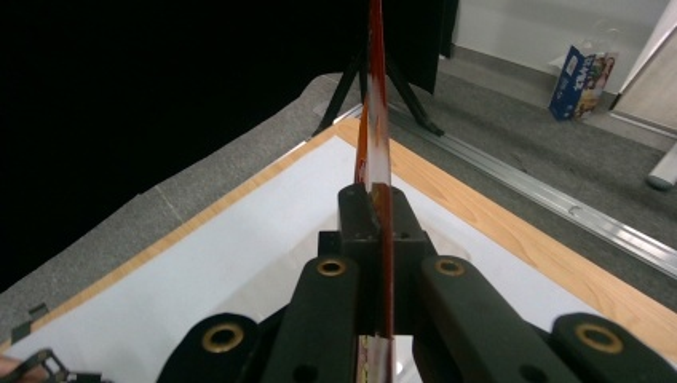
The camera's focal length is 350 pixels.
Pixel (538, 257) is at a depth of 40.3 centimetres.
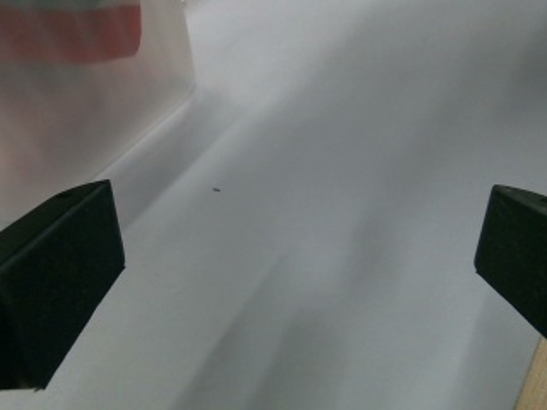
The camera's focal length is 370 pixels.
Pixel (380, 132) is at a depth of 19.4 centimetres.
